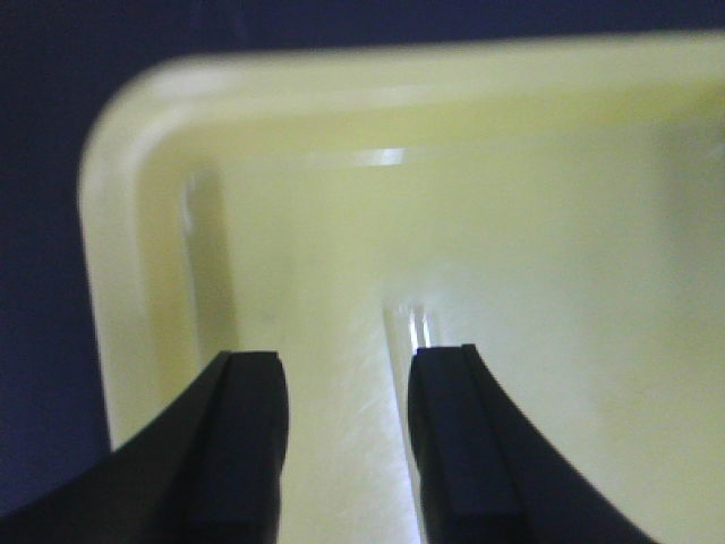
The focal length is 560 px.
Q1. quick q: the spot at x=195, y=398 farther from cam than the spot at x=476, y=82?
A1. nope

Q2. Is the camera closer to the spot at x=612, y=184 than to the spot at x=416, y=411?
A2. nope

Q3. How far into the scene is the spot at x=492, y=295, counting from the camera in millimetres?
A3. 216

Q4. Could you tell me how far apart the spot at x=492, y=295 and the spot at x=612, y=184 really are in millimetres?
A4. 68

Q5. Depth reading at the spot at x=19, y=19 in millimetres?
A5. 183

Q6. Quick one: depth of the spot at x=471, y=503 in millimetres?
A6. 70

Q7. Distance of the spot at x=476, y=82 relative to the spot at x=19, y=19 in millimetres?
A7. 151

